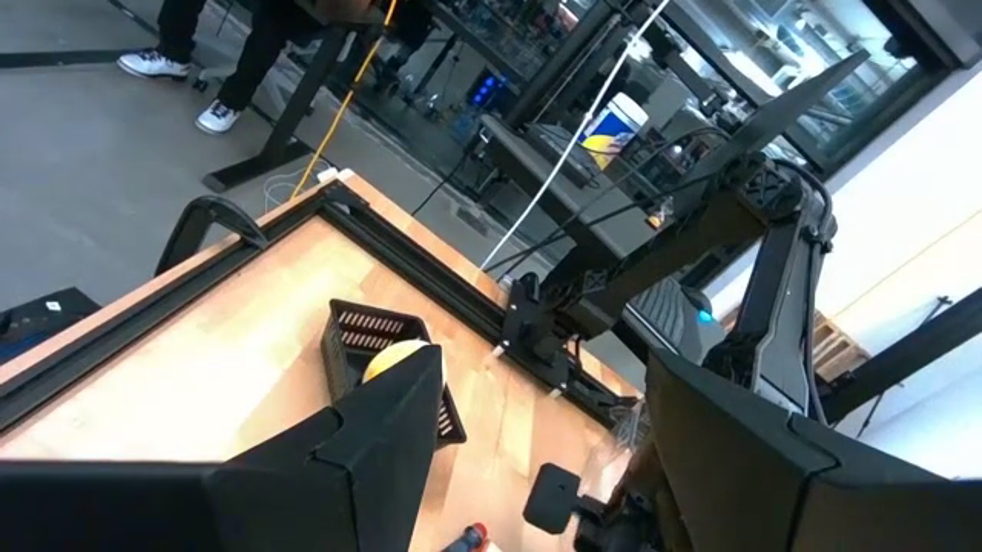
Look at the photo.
Taken left-right from the claw, the basket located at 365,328 is located 5.8 inches to the left.
The axial distance from the jaws to the basket is 14.8 inches.
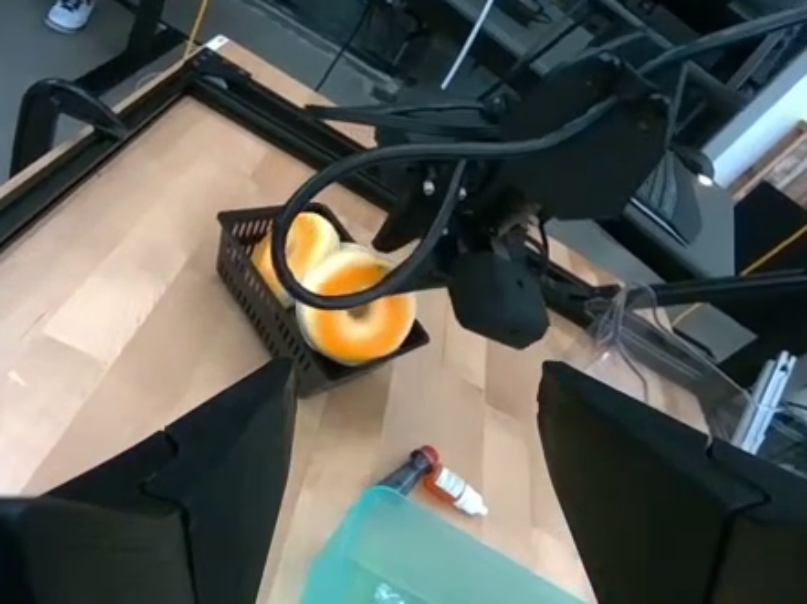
Taken left-right from the claw, the yellow-orange pastry located at 311,241 is located 1.7 inches to the left.
The axial distance from the jaws to the small bottle located at 446,484 is 10.2 inches.
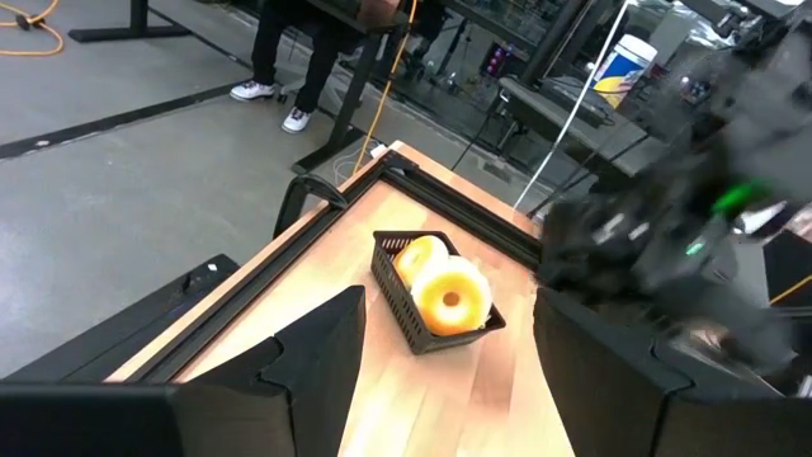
Taken left-right from the claw, the basket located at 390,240 is located 1.4 inches to the left.
The axial distance from the jaws to the basket is 15.0 inches.
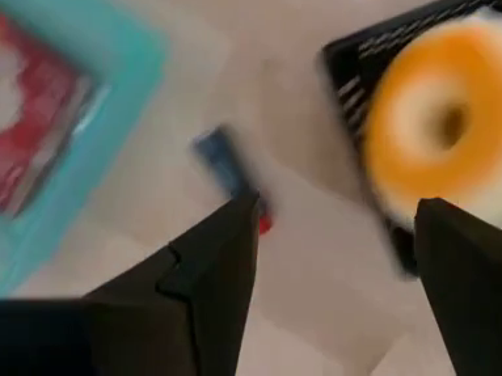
Taken left-right from the claw, the glazed bagel located at 475,118 is located 2.2 inches to the right.
The axial distance from the jaws to the glazed bagel located at 475,118 is 2.1 inches.
